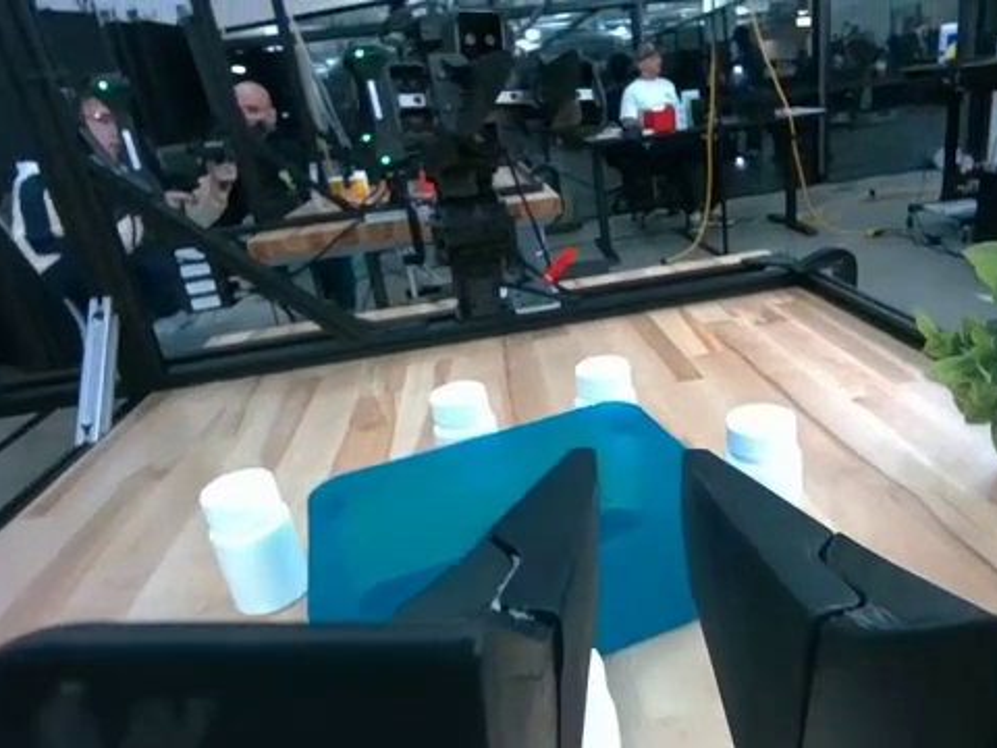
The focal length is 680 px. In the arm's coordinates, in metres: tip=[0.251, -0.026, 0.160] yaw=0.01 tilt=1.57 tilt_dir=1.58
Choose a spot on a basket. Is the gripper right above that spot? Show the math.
Basket: at (426, 528)
Going straight down, the gripper lands: below the picture
Error right in the picture ≈ -0.125 m
Error up in the picture ≈ 0.229 m
Picture right, in the arm's axes = (cos(yaw), sin(yaw)) = (cos(0.01), sin(0.01)) = (1.000, 0.010)
Picture up, in the arm's axes = (-sin(yaw), cos(yaw)) = (-0.010, 1.000)
Move = error right × picture right + error up × picture up = -0.125 × (1.000, 0.010) + 0.229 × (-0.010, 1.000) = (-0.127, 0.228) m
New position = tip + move = (0.251, -0.026) + (-0.127, 0.228) = (0.124, 0.202) m
Distance to move = √((-0.127)² + 0.228²) = 0.261 m
Lined up (within 0.02 m)? 0.261 ≥ 0.02, so no
